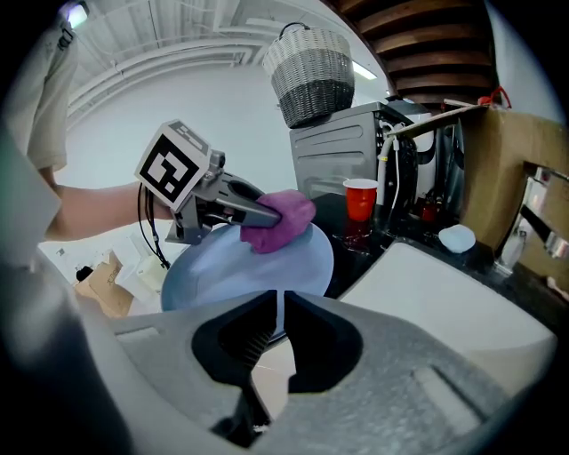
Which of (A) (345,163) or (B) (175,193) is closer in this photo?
(B) (175,193)

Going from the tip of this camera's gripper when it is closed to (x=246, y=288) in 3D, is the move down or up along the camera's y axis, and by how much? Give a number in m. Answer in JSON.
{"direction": "down", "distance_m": 0.039}

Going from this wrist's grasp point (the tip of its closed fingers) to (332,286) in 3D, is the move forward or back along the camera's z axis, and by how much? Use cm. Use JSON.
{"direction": "forward", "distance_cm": 5.2}

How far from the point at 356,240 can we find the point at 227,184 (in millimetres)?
234

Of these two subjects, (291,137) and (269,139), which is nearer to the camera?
(291,137)

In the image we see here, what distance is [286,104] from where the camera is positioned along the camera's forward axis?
49.9 centimetres

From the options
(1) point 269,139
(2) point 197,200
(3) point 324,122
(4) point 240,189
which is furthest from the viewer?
(1) point 269,139

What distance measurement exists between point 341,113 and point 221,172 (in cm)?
50.9

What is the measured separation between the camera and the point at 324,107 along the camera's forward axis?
16.83 inches

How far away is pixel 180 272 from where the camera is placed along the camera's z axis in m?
0.18

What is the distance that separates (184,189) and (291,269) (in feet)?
0.55

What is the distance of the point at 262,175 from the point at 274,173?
7.84 inches

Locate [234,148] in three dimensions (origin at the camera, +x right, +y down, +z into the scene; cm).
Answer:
(-66.2, -102.9, 164.9)

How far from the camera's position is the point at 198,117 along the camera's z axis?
127.7cm

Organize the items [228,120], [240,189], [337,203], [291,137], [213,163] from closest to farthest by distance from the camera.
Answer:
[213,163]
[240,189]
[337,203]
[291,137]
[228,120]

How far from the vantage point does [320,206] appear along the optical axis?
380 millimetres

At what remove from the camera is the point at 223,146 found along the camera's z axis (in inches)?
61.81

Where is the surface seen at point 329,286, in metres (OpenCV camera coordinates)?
(0.060, 0.081, 0.159)

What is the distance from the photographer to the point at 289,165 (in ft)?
7.04

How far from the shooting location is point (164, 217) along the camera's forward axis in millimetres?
148

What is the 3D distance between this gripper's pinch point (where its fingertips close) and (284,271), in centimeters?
8.7

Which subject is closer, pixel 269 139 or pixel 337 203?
pixel 337 203

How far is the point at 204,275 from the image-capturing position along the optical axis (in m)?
0.20

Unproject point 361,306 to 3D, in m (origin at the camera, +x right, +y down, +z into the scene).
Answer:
(0.096, 0.101, 0.136)

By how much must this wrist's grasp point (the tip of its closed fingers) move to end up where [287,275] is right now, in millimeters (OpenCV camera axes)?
(14, 20, 78)

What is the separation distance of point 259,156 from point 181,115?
1.20 meters

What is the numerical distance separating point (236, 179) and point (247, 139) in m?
1.90
